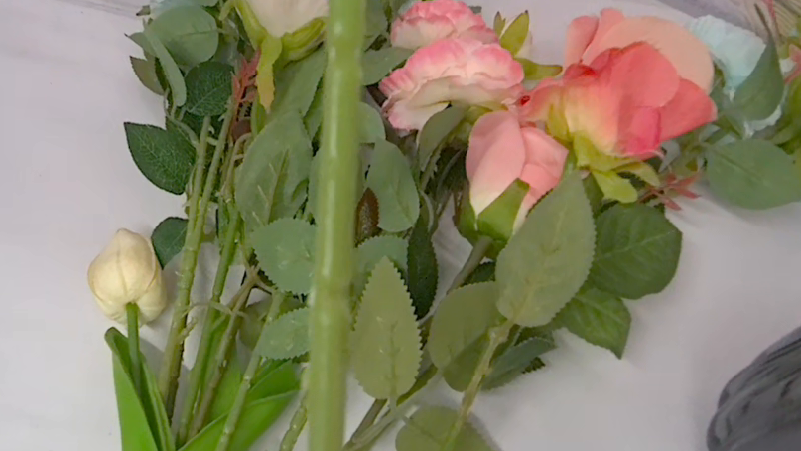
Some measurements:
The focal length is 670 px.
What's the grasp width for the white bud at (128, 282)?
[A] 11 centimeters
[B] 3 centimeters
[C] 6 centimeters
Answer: B
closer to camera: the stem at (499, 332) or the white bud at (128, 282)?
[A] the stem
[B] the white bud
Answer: A
